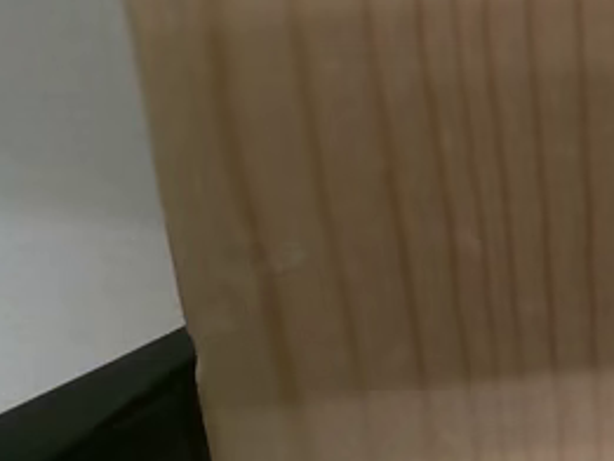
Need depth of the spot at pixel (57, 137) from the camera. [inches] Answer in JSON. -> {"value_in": 5.5}
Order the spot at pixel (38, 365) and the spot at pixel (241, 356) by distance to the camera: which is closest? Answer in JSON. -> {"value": "spot at pixel (241, 356)"}
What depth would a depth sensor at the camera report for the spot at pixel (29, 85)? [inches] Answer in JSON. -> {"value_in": 5.4}
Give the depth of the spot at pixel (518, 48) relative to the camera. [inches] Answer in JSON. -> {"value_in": 2.6}
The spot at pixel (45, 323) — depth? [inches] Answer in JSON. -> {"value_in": 5.9}
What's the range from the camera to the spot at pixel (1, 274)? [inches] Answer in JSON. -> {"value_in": 5.8}
